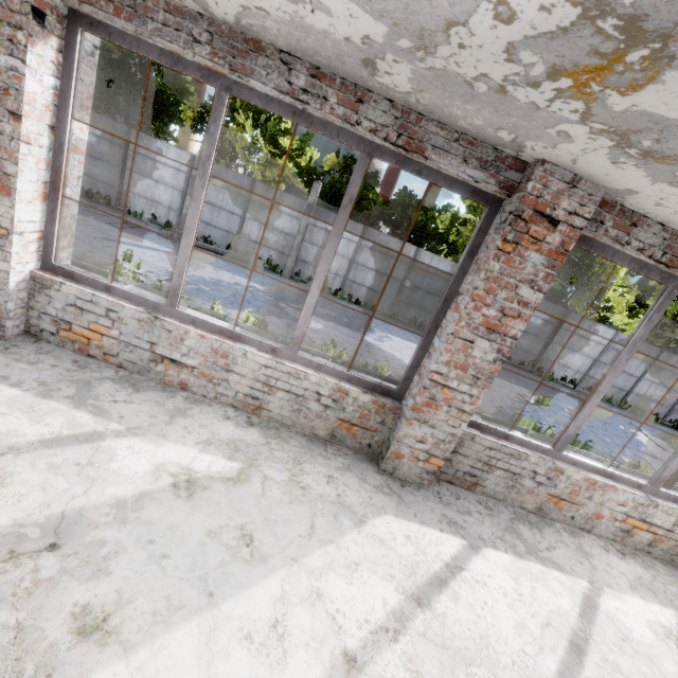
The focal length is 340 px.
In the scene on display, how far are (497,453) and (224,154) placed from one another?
970 inches

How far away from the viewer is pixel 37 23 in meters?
2.52

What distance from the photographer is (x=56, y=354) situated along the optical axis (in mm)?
3371

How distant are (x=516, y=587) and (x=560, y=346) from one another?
19.0m

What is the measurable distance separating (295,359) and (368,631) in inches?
89.3

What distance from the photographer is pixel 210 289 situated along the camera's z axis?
425 inches

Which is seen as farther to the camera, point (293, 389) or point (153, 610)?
point (293, 389)

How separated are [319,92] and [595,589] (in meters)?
5.10

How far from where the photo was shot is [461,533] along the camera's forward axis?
3225 millimetres

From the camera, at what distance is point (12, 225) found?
292 cm

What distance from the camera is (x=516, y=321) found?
3062mm

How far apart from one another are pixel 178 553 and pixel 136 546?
0.25m

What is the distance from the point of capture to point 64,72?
2.83 metres

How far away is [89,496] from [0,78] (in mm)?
3179

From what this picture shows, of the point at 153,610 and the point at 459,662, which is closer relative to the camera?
the point at 153,610

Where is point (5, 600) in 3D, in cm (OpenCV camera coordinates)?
(-160, 125, 163)

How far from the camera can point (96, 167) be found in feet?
54.1

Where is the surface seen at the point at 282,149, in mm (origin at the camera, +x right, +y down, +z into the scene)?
(-3430, -11444, 20516)

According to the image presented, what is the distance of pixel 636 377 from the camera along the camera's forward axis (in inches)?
748

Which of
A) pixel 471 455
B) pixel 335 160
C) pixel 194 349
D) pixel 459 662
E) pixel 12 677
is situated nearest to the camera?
pixel 12 677

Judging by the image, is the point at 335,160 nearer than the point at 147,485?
No

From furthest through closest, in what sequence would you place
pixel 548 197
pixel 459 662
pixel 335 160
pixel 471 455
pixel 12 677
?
pixel 335 160, pixel 471 455, pixel 548 197, pixel 459 662, pixel 12 677

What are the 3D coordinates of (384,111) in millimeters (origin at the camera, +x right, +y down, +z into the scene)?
(366, -1846, 2754)
